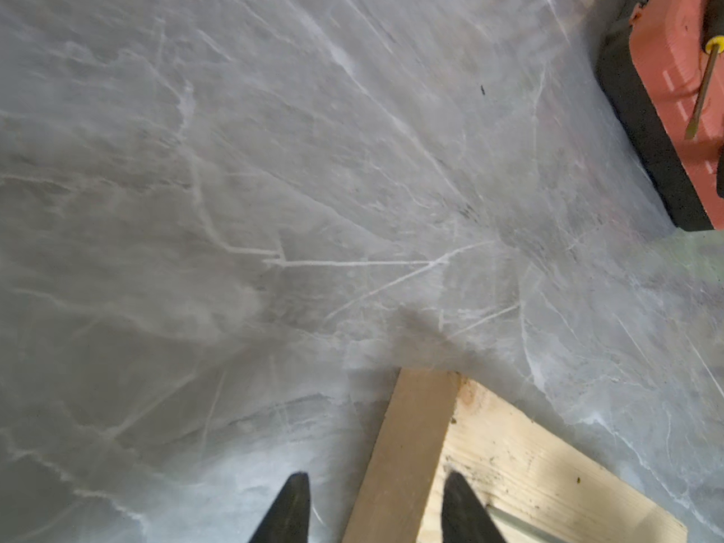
**Compute the distance along the gripper's forward axis from the finger tips to the pale wooden block. Give it in millimeters. Roughly is fine. Spell it out.**
thirty-eight millimetres

**If the jaws kept going straight ahead, would they pass within 20 millimetres of the pale wooden block? Yes or no?**
no

